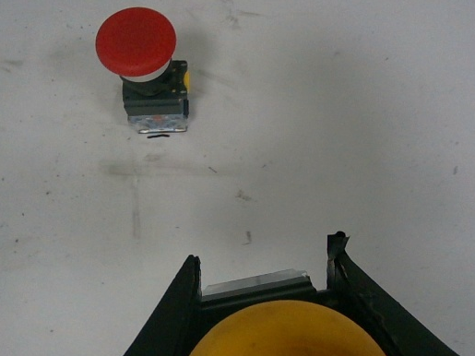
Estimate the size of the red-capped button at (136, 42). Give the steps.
Actual size ~ 3.7 cm
Edge pixels: (96, 42), (175, 42)
Apparent size = 175 - 96 = 79 px
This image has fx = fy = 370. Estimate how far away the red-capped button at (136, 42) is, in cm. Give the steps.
Distance from the camera = focal length * actual size / apparent size = 370 * 3.7 / 79 = 17.3 cm
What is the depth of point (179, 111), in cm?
21.5
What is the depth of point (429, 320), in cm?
20.0
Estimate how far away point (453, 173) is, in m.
0.23
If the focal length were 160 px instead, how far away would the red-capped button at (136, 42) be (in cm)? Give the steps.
Distance from the camera = focal length * actual size / apparent size = 160 * 3.7 / 79 = 7.5 cm
